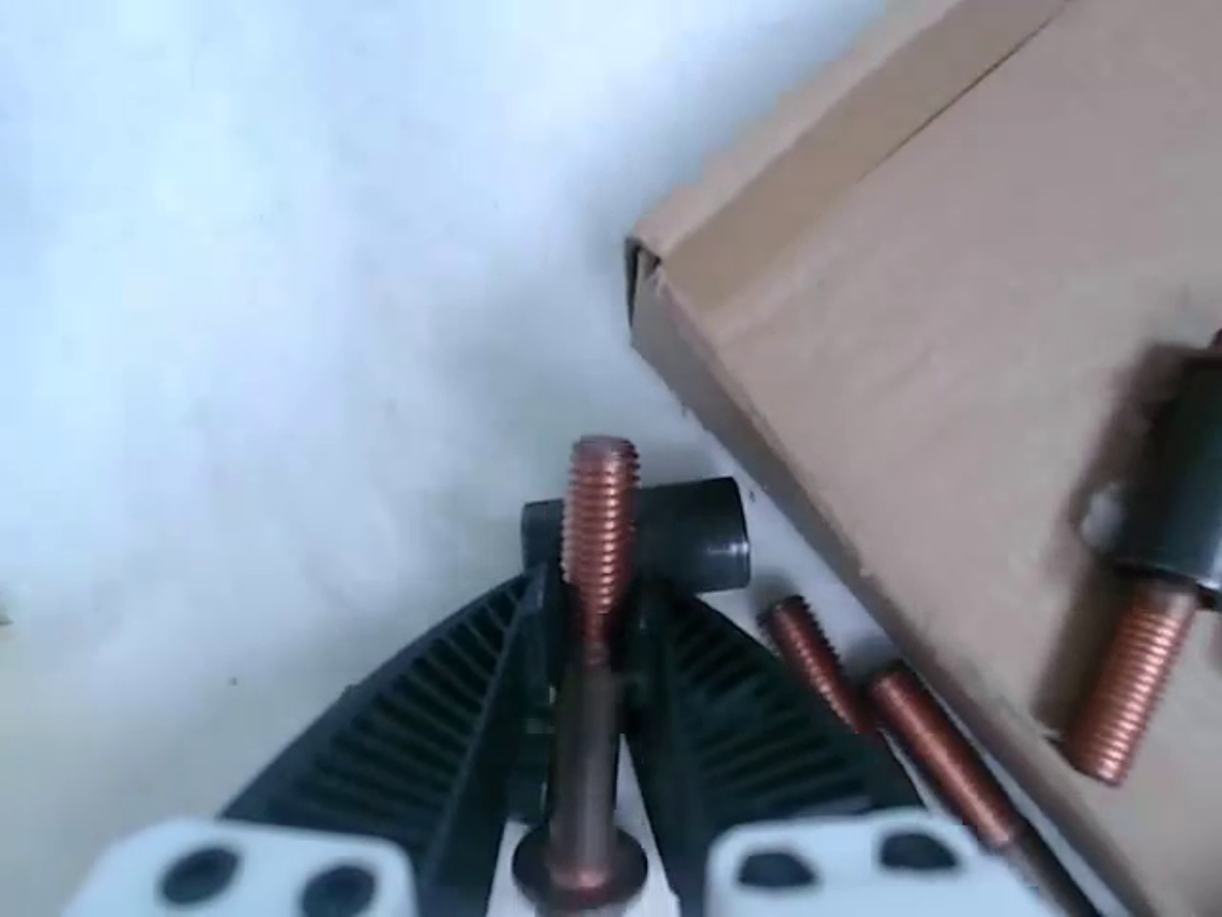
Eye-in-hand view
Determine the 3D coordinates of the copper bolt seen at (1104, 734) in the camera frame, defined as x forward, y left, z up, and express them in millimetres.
[129, -70, -41]
